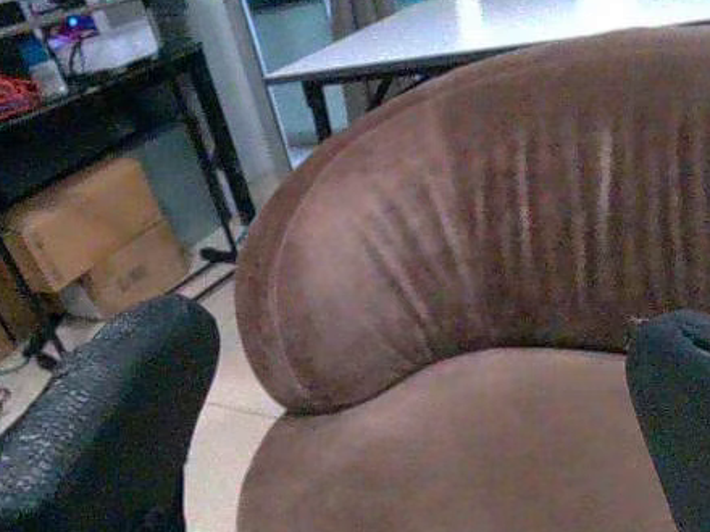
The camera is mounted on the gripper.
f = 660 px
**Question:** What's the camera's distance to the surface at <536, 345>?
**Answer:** Depth: 86 cm.

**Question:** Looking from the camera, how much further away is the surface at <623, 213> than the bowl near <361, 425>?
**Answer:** This image doesn't seem to have a bowl in it.

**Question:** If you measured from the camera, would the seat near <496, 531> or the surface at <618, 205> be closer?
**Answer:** The seat near <496, 531> is closer.

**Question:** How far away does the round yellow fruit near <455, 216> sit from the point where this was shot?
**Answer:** The camera can't see the round yellow fruit from here.

